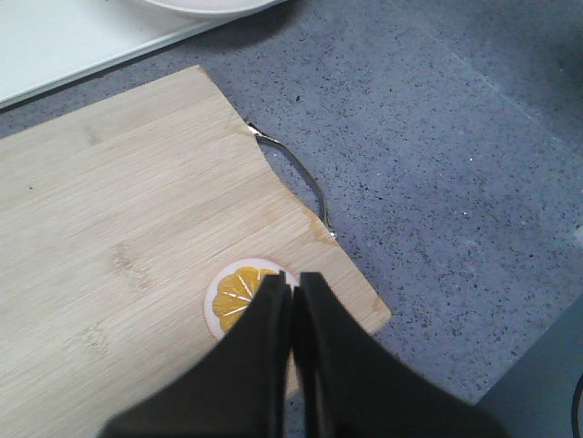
Q1. In this picture, how far from the camera is the cutting board at (110, 236)? Tell me briefly.
A1. About 276 mm from the camera.

Q2. What's the camera's distance to the orange slice at (239, 293)? Answer in a sentence.
A2. It's about 260 mm away.

Q3. Range to the surface at (179, 185)? Tell me briefly.
A3. Maybe 297 mm.

Q4. which one is more distant the surface at (397, 240) or the surface at (343, 88)
Answer in a sentence.
A4. It would be the surface at (343, 88).

